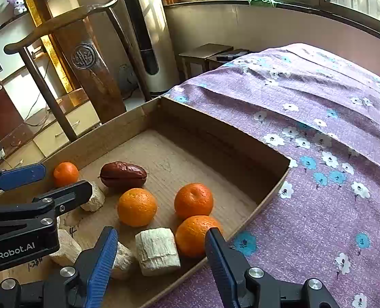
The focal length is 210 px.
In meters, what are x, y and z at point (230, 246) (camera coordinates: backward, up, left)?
(-0.165, -0.078, -0.037)

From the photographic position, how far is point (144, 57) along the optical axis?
5.681 feet

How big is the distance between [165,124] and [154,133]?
0.071 ft

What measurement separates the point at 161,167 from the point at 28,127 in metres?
1.758

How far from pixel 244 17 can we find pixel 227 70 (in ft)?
3.958

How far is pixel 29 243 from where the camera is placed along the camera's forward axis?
7.5cm

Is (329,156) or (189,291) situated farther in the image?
(329,156)

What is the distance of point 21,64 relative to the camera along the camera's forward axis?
4.149 feet

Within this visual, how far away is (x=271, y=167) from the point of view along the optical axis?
0.195 m

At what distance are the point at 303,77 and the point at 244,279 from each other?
0.429m

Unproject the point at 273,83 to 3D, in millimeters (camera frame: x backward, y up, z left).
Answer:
(-369, 139, -166)

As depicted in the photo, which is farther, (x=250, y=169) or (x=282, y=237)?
(x=250, y=169)

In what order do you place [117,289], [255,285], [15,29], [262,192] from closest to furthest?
[255,285], [117,289], [262,192], [15,29]

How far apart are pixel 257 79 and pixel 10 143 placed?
6.021 ft

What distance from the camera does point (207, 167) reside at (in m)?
0.230

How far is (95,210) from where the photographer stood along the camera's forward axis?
0.195 meters

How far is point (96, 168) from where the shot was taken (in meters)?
0.248

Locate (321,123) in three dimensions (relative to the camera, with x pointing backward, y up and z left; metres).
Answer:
(-0.271, 0.050, -0.200)

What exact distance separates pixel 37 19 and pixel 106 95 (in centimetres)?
138.4

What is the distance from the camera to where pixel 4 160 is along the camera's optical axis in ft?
3.704

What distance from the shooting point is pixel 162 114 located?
300 millimetres

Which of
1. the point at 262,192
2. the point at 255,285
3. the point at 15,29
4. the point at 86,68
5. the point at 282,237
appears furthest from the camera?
the point at 15,29

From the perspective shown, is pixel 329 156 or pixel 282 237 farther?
pixel 329 156
